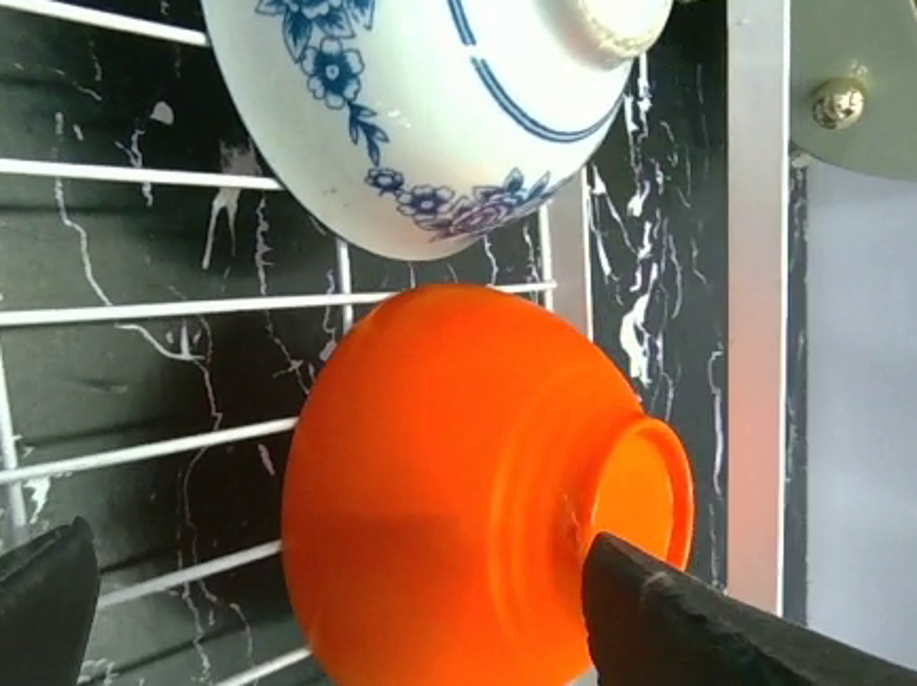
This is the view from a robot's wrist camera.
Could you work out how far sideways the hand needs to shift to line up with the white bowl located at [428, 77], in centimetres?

right: 1.7 cm

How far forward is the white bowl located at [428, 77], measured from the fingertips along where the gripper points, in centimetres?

7.0 cm

